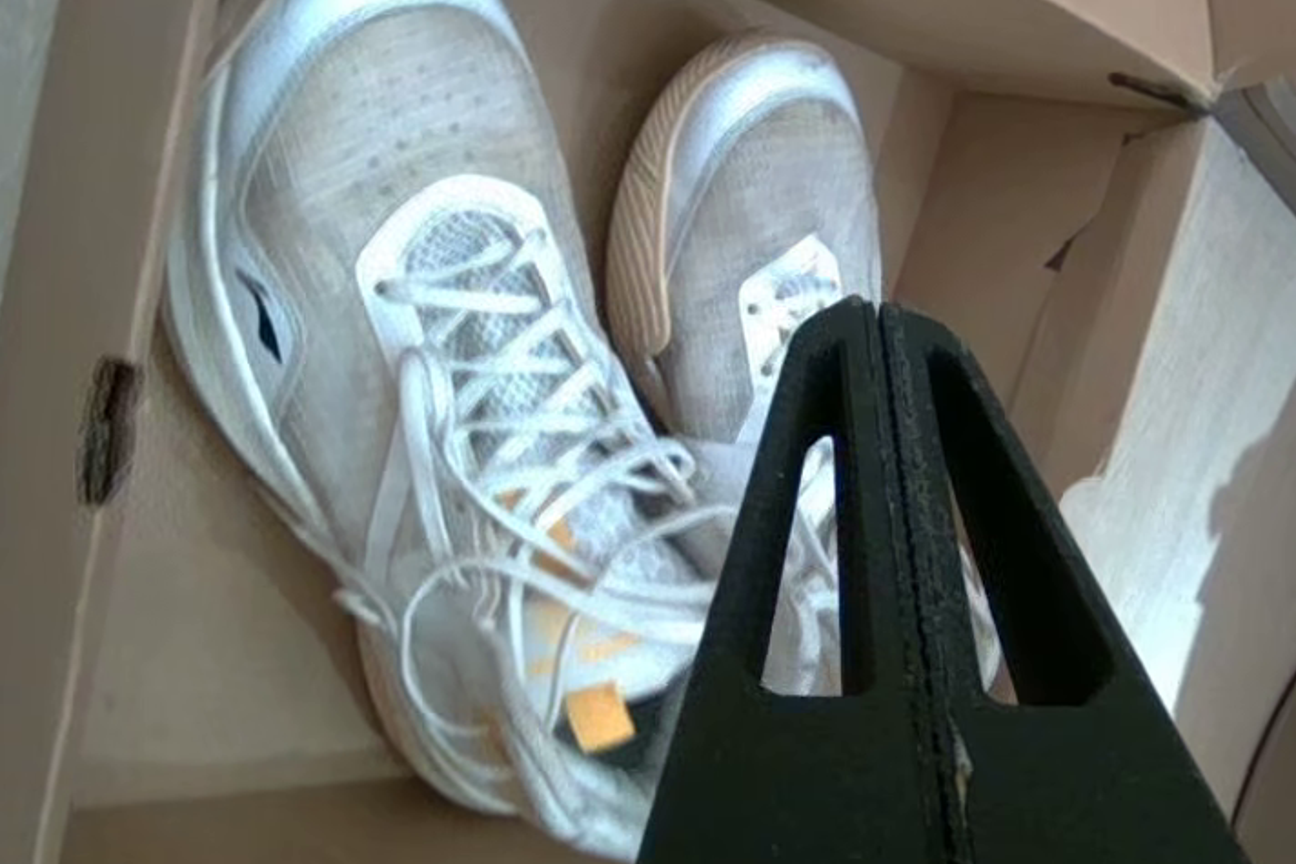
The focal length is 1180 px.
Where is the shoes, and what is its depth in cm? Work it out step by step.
Pixel: (408, 270)
Edges: (261, 485), (607, 340)
Size in pixels = √((607 - 261)² + (485 - 340)²) = 375 px
Actual size ≈ 9.6 cm
Depth = focal length × actual size / size in pixels = 1180 × 9.6 / 375 = 30.2 cm
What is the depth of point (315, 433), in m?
0.29
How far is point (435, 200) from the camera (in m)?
0.28
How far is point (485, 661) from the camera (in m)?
0.30
